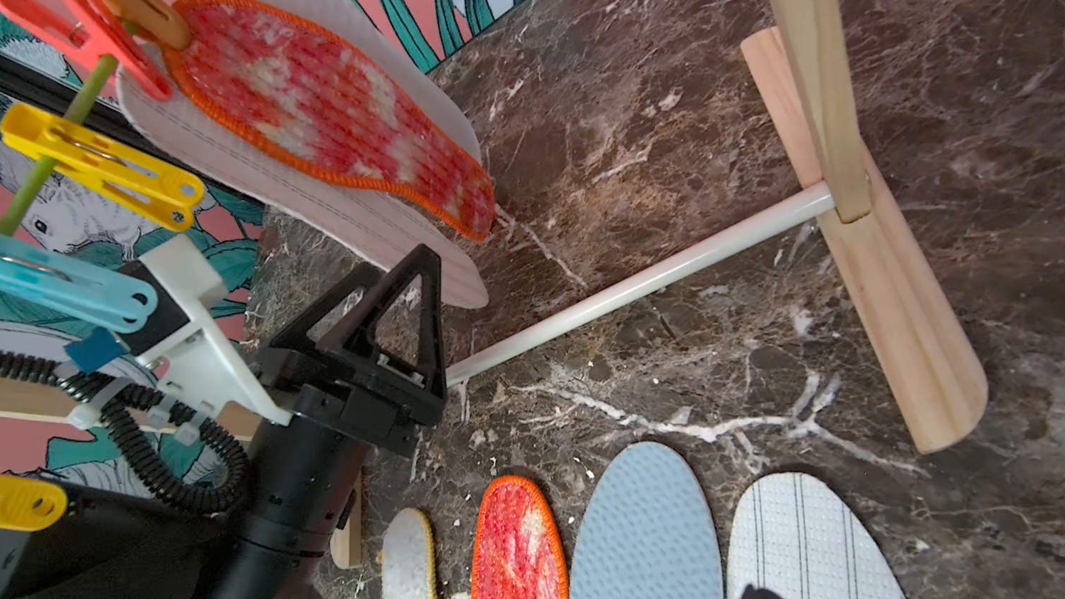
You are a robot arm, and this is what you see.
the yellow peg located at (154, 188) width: 1.9 cm
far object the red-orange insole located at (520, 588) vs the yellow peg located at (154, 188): The red-orange insole
